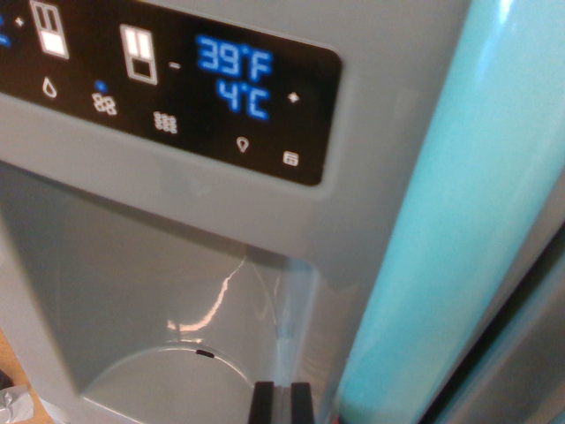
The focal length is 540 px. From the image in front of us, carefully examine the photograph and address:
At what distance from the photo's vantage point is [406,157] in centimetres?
11.5

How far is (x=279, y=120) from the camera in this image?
0.385 ft

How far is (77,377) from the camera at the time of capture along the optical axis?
259 mm

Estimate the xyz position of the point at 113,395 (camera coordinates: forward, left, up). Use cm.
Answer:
(26.6, 8.5, -8.7)

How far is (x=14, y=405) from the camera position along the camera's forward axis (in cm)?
46.4

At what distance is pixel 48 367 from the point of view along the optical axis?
0.253 metres

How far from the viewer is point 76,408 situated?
0.271m

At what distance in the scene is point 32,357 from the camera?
0.828 feet

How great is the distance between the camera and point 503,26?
0.281 ft

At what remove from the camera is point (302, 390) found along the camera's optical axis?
0.140 m

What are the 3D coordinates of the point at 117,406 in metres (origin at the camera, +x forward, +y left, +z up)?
(0.263, 0.081, -0.091)
